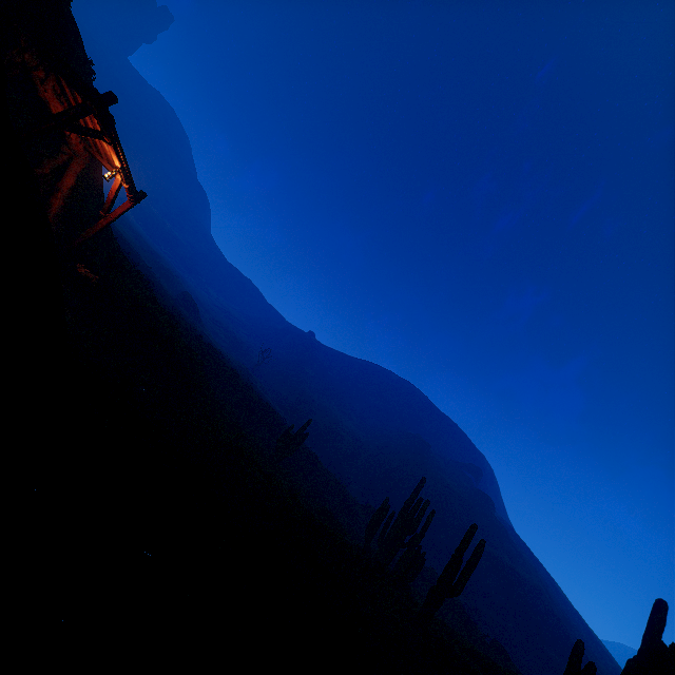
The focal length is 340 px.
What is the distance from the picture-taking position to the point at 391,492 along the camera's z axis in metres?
50.4

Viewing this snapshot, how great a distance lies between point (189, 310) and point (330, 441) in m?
32.6

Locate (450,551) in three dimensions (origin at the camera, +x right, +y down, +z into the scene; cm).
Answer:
(1472, 2773, 4381)

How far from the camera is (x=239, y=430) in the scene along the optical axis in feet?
67.1

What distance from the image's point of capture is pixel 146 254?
61.5 meters

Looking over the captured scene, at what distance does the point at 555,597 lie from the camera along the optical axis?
52.6m

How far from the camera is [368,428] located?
74.0m

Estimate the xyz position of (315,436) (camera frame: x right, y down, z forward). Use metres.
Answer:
(-3.55, 16.18, 55.38)

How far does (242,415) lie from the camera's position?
29000 mm

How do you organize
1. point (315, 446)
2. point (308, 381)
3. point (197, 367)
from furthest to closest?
point (308, 381)
point (315, 446)
point (197, 367)

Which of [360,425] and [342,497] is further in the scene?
[360,425]

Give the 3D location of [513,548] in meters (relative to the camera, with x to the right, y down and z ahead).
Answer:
(27.50, 33.11, 52.84)

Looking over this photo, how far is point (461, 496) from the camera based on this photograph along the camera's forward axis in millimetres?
57500

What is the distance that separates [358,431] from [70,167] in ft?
207

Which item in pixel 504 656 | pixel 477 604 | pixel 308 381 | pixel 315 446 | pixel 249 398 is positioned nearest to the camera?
pixel 504 656

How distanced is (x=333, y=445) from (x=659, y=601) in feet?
166

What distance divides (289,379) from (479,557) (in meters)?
62.1

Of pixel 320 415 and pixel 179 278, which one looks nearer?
pixel 320 415

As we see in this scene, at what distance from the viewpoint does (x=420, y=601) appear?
65.1 feet

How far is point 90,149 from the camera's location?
1243 cm

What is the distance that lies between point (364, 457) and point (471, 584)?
23.0 m

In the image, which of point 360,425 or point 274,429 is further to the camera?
point 360,425

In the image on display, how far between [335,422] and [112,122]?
58.9m
